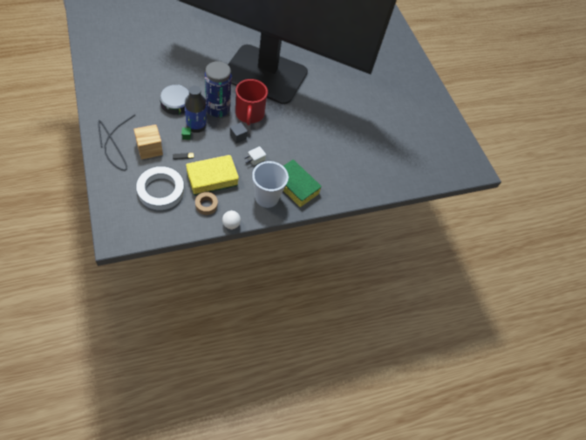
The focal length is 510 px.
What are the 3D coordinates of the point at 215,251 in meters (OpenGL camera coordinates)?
(-0.289, -0.119, -1.903)

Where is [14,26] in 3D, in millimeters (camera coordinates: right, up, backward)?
(-1313, 910, -2363)

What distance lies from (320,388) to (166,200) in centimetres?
86.7

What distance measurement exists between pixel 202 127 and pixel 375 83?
0.546 meters

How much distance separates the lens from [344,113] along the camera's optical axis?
1.467m

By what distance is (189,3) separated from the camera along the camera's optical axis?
1.404m

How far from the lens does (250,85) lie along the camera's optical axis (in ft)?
4.560

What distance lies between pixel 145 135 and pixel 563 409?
1.621 meters

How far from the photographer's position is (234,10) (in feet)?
4.472

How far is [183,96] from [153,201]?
336 mm

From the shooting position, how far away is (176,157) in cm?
130.5

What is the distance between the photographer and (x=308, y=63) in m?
1.554

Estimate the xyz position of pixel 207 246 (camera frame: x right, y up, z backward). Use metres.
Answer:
(-0.323, -0.100, -1.909)

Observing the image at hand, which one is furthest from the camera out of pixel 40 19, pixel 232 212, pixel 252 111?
pixel 40 19

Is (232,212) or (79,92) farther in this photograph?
(79,92)

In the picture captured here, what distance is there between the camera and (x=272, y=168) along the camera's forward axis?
1.243 metres

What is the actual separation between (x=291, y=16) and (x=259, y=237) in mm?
885

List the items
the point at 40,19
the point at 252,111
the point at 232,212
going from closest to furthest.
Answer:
the point at 232,212
the point at 252,111
the point at 40,19

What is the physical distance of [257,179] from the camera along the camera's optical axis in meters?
1.249

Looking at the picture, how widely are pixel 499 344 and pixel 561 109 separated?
1.310 meters

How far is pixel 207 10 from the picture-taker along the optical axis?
1.396m

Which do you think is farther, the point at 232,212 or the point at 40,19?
the point at 40,19
